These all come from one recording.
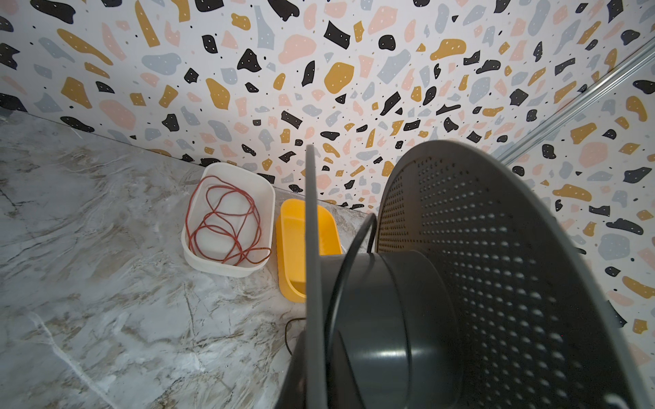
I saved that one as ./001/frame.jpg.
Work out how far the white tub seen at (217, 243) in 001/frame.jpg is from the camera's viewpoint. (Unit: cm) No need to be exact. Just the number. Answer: 49
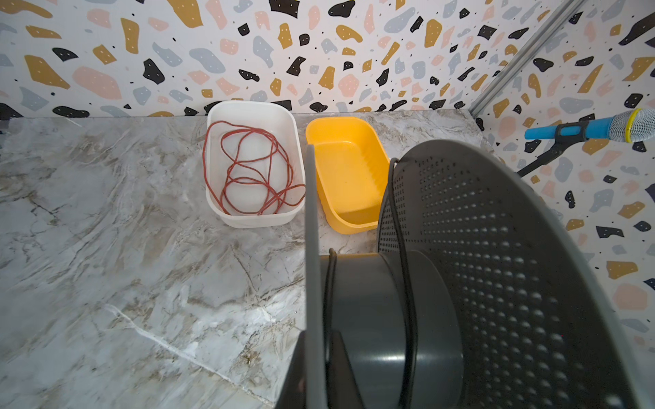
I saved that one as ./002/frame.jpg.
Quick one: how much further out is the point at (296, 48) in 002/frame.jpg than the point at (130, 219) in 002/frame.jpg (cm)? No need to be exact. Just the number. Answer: 8
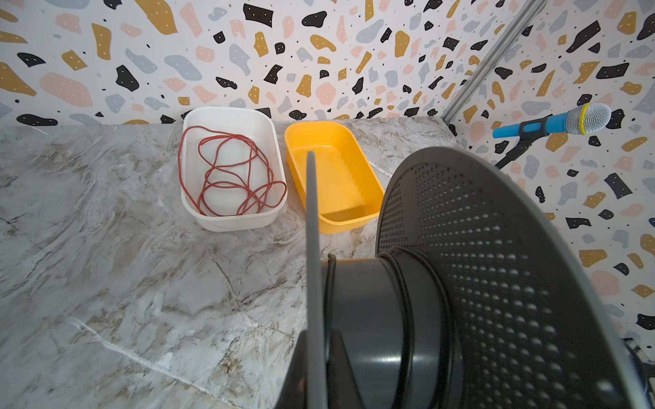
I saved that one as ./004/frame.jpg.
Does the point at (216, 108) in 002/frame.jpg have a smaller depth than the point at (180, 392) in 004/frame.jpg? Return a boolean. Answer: false
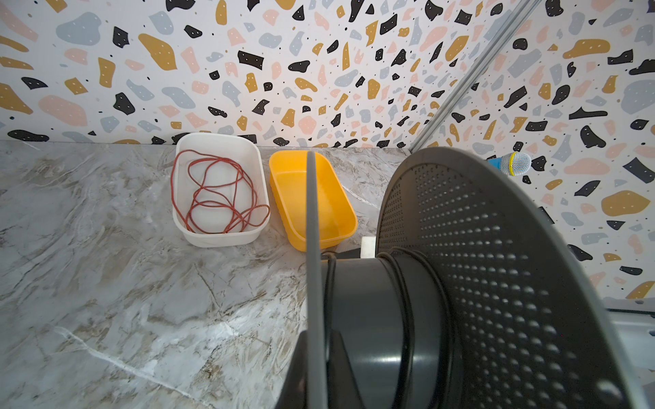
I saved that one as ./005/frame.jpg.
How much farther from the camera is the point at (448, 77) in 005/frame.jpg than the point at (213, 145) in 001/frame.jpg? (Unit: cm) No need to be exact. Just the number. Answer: 16
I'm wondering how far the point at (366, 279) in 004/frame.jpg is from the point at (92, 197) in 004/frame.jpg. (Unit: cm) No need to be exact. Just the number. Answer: 48
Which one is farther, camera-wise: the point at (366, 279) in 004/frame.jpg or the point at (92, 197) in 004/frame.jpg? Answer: point at (92, 197) in 004/frame.jpg
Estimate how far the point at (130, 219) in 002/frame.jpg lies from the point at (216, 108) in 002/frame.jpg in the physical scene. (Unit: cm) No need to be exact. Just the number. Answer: 23
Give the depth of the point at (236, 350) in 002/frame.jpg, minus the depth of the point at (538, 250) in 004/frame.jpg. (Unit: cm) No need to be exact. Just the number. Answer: 28
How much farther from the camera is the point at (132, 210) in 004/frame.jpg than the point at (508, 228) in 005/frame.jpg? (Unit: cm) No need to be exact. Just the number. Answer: 31
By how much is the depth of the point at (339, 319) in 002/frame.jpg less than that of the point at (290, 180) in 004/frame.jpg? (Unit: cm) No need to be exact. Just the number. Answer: 40
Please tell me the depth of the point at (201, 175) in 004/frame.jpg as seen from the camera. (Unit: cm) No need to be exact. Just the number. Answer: 44
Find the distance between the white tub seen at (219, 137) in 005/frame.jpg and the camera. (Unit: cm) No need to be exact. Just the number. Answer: 51
